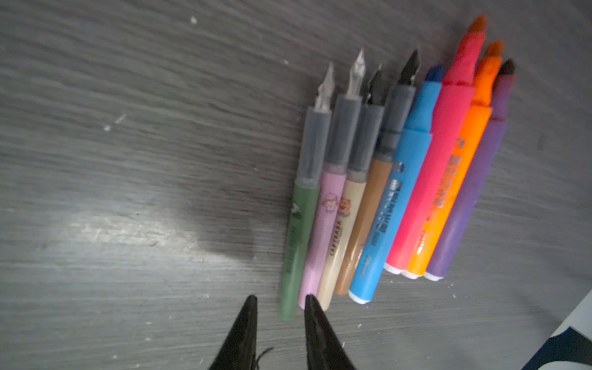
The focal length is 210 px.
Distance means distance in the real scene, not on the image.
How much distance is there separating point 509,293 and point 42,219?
356 mm

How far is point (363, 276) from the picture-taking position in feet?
0.396

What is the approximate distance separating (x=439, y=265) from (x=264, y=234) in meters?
0.115

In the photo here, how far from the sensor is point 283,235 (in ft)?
0.360

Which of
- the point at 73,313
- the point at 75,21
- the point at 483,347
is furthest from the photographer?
the point at 483,347

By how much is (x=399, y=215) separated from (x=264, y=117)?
8.2cm

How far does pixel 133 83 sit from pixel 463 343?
343 mm

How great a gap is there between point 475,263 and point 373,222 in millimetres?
133

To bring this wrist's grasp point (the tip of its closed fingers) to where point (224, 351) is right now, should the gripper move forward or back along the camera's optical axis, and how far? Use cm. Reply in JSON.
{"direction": "back", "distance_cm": 3.2}

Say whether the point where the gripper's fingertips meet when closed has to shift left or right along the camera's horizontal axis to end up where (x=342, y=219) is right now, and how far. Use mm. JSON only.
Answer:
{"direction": "right", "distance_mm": 28}

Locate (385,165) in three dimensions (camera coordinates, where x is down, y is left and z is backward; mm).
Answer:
(-9, -48, -99)

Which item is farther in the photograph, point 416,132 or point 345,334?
point 416,132

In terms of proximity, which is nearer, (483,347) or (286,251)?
(286,251)

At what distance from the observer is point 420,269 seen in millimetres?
128

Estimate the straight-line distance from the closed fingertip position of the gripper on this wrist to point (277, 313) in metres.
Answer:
0.042

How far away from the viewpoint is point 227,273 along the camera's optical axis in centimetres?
10.9

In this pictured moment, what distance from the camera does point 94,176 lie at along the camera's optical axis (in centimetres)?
7.7

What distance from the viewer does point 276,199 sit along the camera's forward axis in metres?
0.101

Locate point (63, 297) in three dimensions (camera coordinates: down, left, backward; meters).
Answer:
(0.045, 0.097, -0.090)

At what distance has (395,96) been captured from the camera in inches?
3.63

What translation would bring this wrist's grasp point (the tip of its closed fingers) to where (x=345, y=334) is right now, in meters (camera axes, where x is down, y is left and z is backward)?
(-0.004, -0.020, 0.025)

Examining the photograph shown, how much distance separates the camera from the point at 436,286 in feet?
0.550

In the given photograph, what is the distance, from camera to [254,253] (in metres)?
0.109

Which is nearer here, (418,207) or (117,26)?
(117,26)

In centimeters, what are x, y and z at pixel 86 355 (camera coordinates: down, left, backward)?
(7.9, 10.0, -10.3)

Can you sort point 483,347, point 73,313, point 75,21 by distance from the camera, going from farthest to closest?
point 483,347 → point 73,313 → point 75,21
